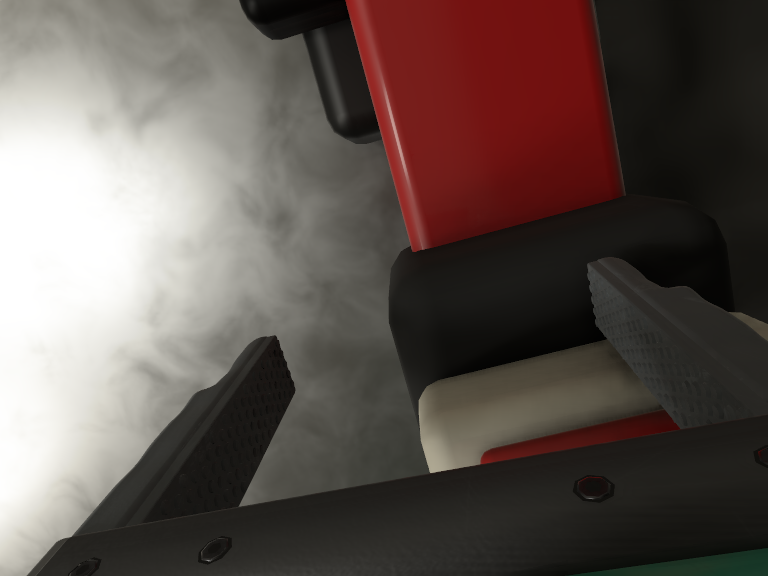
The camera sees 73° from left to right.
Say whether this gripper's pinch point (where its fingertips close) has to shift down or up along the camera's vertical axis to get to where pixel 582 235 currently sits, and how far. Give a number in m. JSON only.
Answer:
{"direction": "up", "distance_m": 0.035}

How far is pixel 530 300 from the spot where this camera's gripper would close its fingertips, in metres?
0.04

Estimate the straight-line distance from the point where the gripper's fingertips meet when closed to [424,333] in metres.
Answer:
0.009

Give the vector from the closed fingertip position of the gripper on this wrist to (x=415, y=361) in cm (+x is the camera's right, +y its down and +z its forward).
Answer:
(-0.5, 1.3, 1.5)

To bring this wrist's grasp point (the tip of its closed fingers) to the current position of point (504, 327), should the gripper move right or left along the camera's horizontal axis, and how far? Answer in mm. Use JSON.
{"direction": "right", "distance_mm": 27}

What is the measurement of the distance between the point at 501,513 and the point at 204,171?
39.6cm

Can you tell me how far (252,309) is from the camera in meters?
0.43

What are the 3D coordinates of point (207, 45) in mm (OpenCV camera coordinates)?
(-132, -181, 385)

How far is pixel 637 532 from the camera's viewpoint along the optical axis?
0.06 metres

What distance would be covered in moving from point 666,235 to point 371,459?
1.134 ft

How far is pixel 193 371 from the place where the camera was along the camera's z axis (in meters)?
0.45

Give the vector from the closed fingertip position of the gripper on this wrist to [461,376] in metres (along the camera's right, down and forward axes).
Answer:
(0.012, 0.018, 0.007)

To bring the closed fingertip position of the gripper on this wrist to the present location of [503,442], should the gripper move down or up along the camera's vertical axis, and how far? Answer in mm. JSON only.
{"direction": "down", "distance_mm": 33}

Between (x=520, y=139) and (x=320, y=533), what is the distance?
194 millimetres

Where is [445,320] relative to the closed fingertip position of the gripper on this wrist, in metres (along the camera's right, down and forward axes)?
(0.006, -0.003, 0.006)

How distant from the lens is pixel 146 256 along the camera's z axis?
424mm

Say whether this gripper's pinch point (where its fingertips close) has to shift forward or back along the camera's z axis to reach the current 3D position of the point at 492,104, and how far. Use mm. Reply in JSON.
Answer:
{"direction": "forward", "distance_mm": 35}

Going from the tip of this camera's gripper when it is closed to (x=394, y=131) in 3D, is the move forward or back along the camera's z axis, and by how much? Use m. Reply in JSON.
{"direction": "forward", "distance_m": 0.040}

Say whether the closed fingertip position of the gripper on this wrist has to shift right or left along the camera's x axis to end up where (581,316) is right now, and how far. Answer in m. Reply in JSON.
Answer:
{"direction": "right", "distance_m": 0.055}

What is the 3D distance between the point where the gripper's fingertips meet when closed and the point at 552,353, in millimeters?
46
